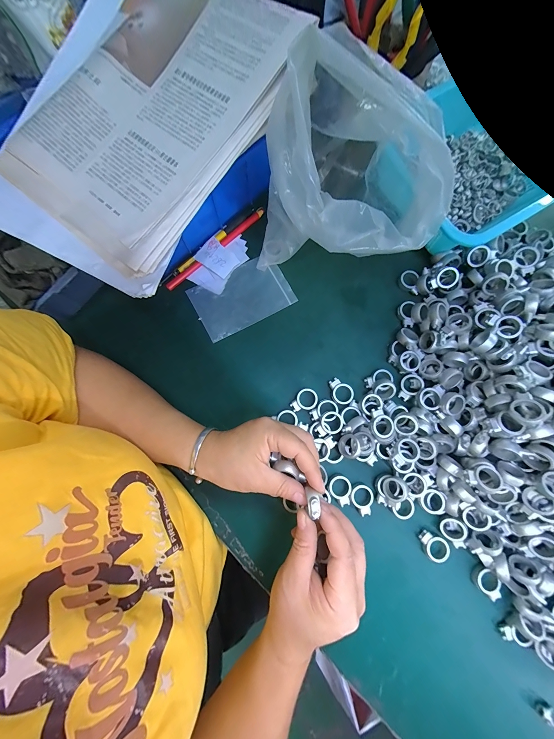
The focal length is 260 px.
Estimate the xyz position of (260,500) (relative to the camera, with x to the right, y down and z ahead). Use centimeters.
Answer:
(-2.0, 15.1, 30.3)

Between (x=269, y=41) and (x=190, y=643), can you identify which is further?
(x=269, y=41)

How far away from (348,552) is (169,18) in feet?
1.752

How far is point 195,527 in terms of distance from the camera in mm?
268

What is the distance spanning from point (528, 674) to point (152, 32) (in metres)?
0.775

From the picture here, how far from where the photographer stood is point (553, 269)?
1.001 feet

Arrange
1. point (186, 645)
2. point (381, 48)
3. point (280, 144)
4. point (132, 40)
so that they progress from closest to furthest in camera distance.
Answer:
1. point (186, 645)
2. point (280, 144)
3. point (132, 40)
4. point (381, 48)

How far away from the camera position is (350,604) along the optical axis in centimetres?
19.6

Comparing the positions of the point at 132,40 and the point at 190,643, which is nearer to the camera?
the point at 190,643

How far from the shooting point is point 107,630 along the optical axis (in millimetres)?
156

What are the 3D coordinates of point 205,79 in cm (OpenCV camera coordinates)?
(-6.6, -26.9, 24.4)

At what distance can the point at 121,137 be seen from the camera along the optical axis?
0.860 ft

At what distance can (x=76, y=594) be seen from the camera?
0.504 feet

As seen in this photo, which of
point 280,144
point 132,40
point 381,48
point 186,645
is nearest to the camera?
point 186,645

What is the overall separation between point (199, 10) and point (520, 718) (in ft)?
2.579

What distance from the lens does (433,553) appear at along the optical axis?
29.8 cm

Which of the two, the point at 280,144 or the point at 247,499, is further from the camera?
the point at 247,499

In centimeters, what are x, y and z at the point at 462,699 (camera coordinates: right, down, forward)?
(19.8, 35.2, 28.1)

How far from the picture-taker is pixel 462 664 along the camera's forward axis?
0.936 ft

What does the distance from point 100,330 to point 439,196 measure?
413 mm

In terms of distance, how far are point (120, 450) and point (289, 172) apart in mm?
283

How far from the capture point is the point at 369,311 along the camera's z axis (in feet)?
1.154

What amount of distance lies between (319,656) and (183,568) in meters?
0.445
